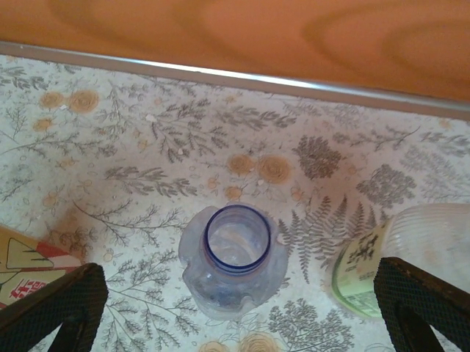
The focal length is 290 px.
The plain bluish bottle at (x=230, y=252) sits 3 cm from the gripper's fingertips.
